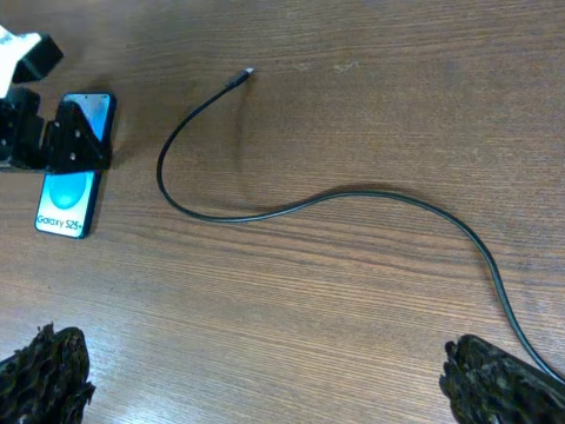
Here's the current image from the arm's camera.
From the fingertips, the distance to the phone located at (68, 189) comes to 39 centimeters.
